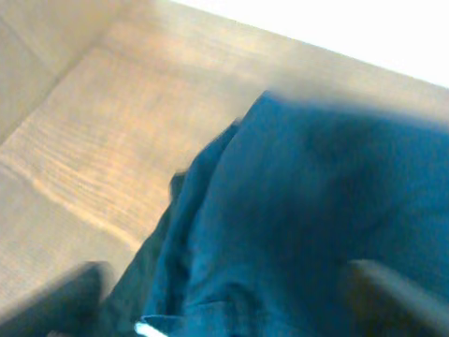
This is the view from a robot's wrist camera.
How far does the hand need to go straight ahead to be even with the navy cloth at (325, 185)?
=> 13.7 centimeters.
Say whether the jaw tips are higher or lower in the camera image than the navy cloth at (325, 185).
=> Lower.
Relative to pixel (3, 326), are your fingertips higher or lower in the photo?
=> Higher.
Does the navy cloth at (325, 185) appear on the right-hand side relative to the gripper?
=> Yes.
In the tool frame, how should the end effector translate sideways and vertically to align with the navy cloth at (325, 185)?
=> 7.6 centimeters to the right, 4.4 centimeters down.
